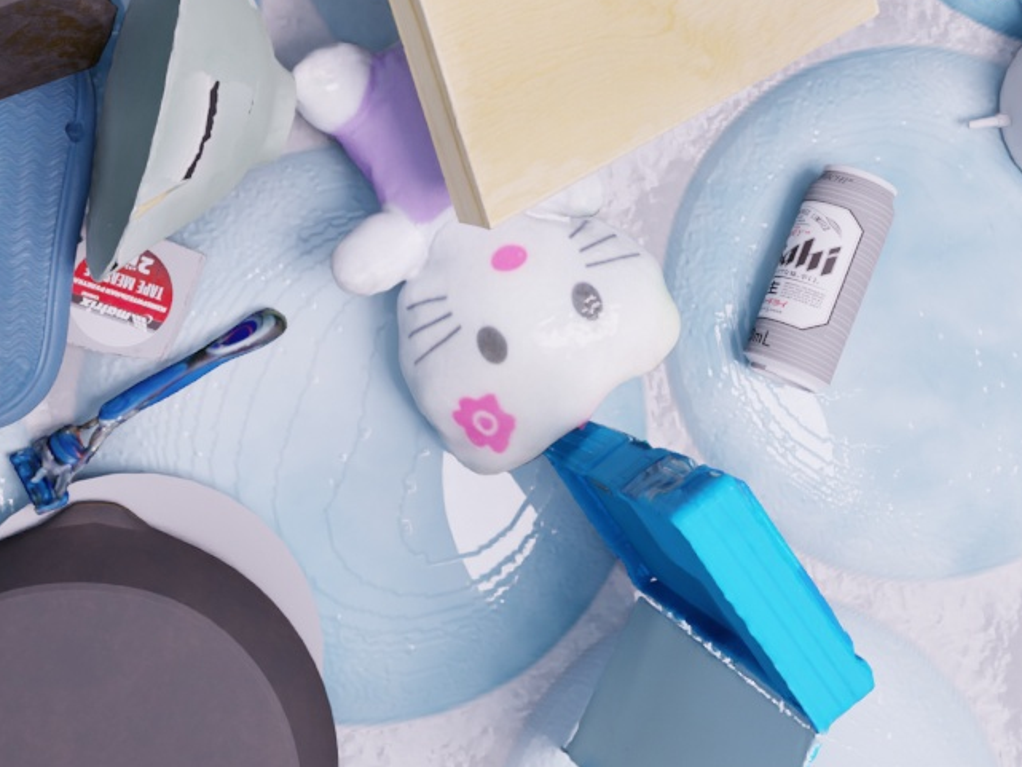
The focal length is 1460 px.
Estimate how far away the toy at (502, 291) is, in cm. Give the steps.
Edge pixels: (312, 51), (588, 419)
Actual span ~ 21.2 cm
Span in pixels = sqrt((588 - 312)**2 + (419 - 51)**2) = 460 px
Depth = focal length * actual span / span in pixels = 1460 * 21.2 / 460 = 67.3 cm
